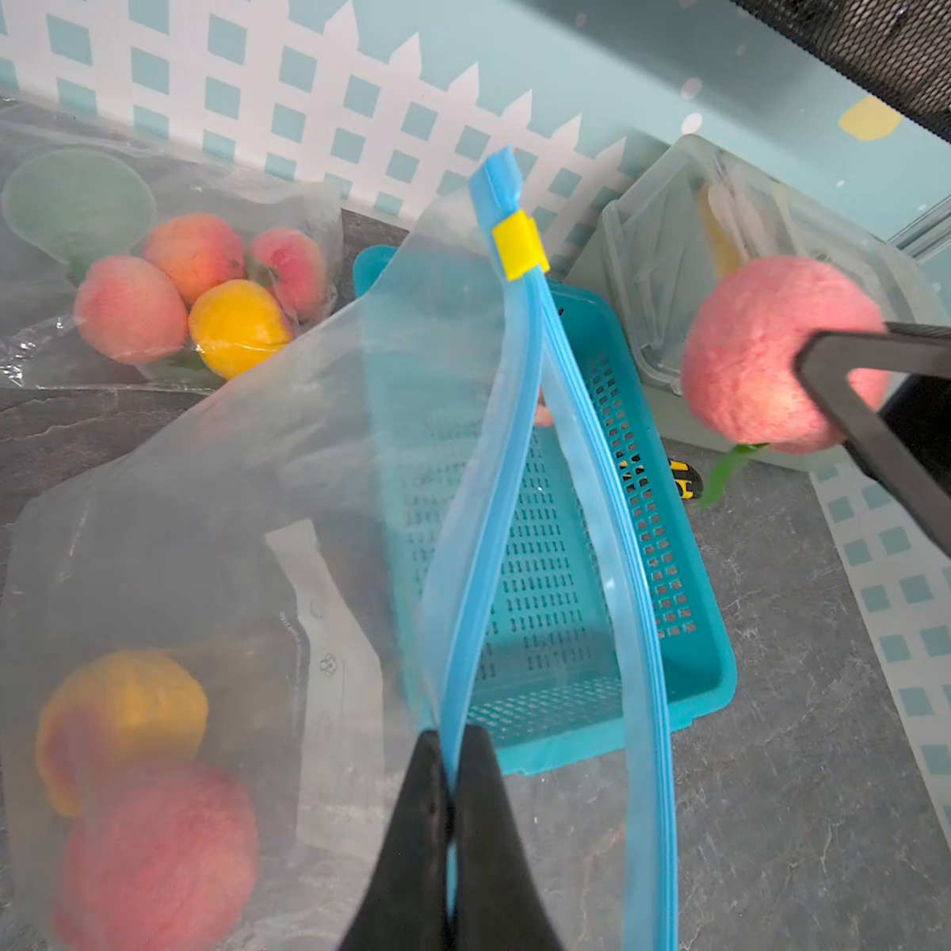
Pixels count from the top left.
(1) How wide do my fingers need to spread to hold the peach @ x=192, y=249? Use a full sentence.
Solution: The span of the peach @ x=192, y=249 from edge to edge is 2.4 inches.
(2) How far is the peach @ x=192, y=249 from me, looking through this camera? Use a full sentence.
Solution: The peach @ x=192, y=249 appears at a camera distance of 15.7 inches.
